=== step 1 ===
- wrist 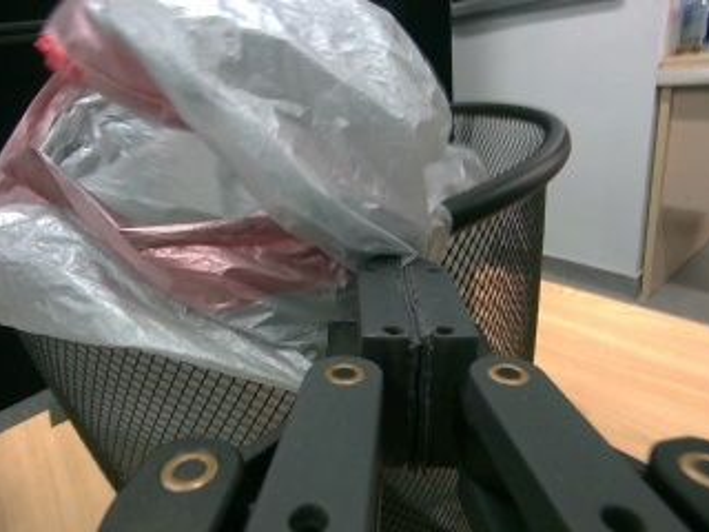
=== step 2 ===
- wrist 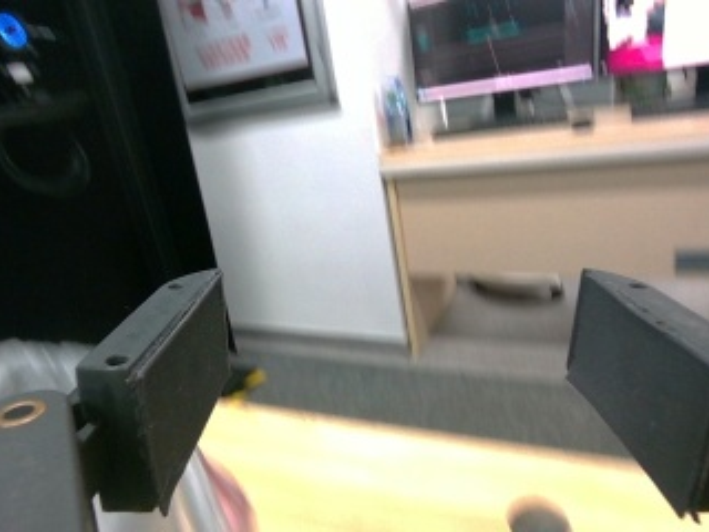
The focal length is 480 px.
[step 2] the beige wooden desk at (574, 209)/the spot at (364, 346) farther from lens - the spot at (364, 346)
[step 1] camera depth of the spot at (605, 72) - 1.39m
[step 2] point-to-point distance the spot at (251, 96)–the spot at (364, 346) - 0.97m
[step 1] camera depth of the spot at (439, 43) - 1.52m
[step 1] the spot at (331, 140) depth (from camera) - 0.13m
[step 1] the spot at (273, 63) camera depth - 0.13m
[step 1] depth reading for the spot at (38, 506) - 0.40m
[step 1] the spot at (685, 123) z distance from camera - 1.31m
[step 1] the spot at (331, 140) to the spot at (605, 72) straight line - 1.55m
